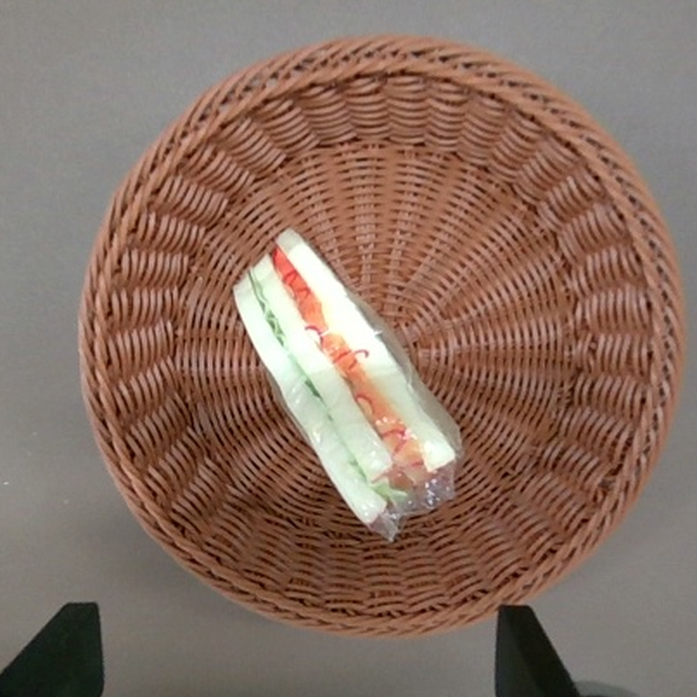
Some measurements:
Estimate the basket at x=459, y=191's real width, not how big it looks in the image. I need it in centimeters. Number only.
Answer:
29
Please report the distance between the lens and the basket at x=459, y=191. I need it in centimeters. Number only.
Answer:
35
